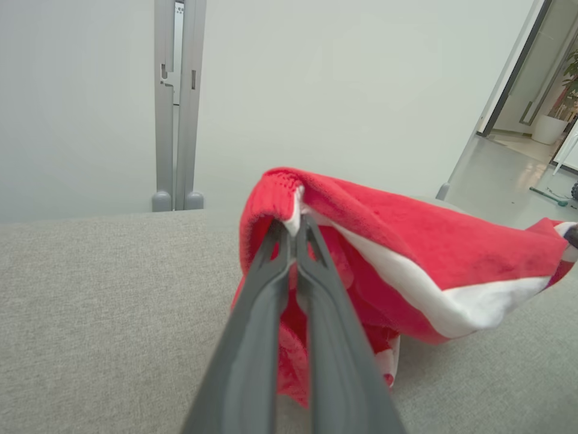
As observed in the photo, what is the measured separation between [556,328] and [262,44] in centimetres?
63.9

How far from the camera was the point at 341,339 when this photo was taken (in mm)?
62

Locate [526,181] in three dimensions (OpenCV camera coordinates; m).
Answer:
(2.217, -0.335, 2.713)

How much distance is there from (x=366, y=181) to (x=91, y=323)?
818 mm

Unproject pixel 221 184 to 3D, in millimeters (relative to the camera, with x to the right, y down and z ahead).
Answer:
(-160, -79, 697)

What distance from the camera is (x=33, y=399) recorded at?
0.538 ft

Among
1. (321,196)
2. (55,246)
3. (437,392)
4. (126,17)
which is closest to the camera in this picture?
(321,196)

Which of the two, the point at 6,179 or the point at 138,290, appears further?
the point at 6,179

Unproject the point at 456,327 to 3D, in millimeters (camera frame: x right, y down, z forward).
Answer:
(78, 51, 138)

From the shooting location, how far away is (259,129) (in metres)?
0.663

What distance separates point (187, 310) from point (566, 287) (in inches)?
20.53

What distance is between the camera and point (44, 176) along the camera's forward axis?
0.529m

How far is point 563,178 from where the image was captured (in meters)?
2.998

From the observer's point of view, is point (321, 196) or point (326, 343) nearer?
point (326, 343)

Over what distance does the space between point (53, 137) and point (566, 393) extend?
77.8 cm

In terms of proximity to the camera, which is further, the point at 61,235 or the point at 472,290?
the point at 61,235

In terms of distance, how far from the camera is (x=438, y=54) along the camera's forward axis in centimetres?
78.6

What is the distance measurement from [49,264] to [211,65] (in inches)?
17.78

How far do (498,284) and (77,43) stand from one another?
62.7 cm

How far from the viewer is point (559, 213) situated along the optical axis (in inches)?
81.87

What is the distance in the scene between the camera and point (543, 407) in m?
0.243

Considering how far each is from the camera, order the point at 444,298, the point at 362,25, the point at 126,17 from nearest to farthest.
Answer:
the point at 444,298 < the point at 126,17 < the point at 362,25

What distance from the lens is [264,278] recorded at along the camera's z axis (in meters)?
0.076
